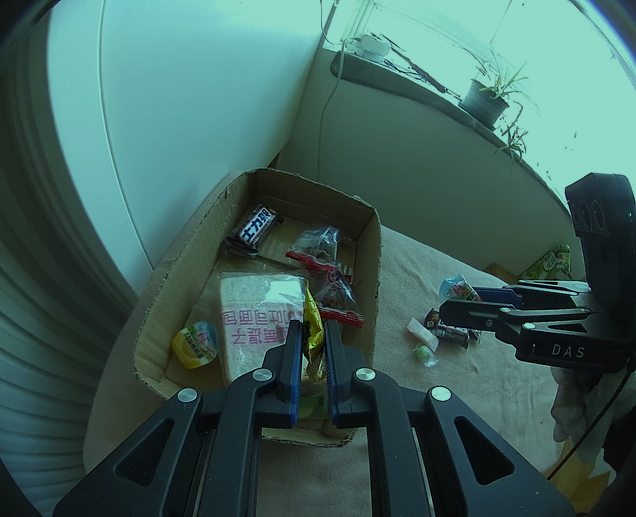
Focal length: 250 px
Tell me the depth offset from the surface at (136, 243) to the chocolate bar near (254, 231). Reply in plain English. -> My estimate is 80mm.
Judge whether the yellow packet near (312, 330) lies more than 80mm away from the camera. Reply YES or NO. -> YES
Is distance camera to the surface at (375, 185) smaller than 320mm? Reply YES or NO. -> NO
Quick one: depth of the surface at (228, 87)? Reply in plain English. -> Estimated at 231mm.
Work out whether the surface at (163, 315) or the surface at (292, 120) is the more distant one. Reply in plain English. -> The more distant is the surface at (292, 120).
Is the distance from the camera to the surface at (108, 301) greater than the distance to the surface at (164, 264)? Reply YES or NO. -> YES
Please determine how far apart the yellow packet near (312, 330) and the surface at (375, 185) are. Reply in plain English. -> About 720mm apart.
